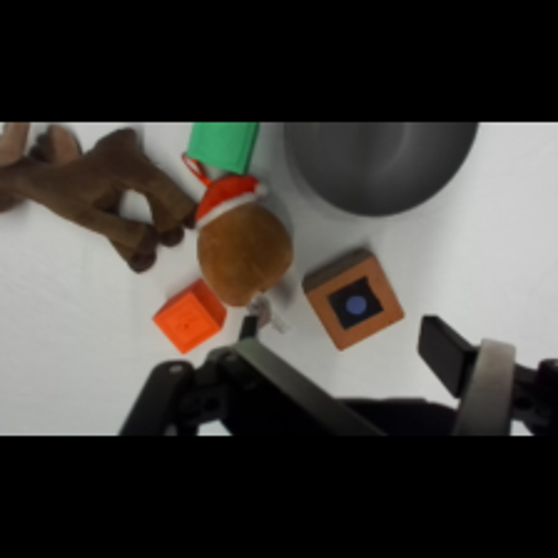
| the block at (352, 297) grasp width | 3 inches. |
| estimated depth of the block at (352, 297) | 14 inches. |
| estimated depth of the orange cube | 13 inches. |
